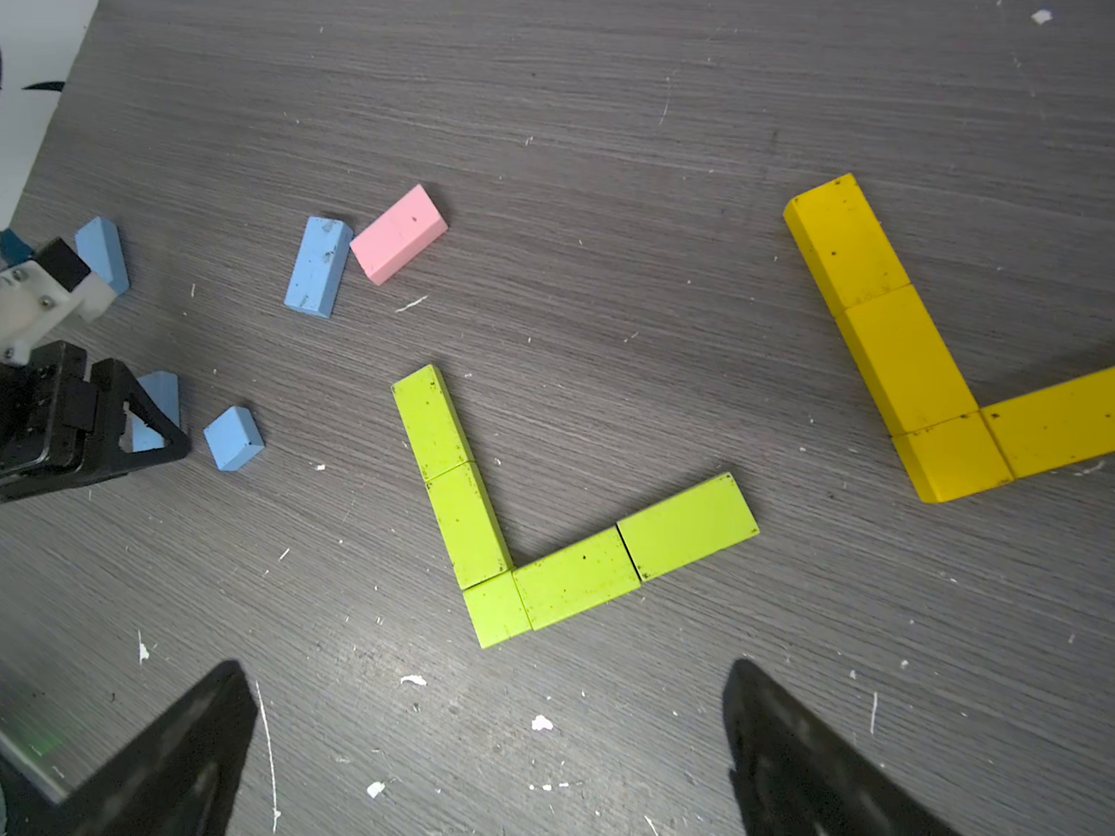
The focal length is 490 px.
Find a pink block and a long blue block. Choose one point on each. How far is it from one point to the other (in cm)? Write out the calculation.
Pink block: pixel (398, 235), depth ~ 31.4 cm
Long blue block: pixel (317, 269), depth ~ 33.0 cm
Offset across the image ~ 6.0 cm
Depth offset = 33.0 - 31.4 = 1.6 cm
Total distance = sqrt(offset across the image**2 + depth offset**2) = sqrt(6.0**2 + 1.6**2) = 6.2 cm
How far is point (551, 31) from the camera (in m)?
0.325
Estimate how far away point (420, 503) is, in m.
0.299
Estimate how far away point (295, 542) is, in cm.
32.0
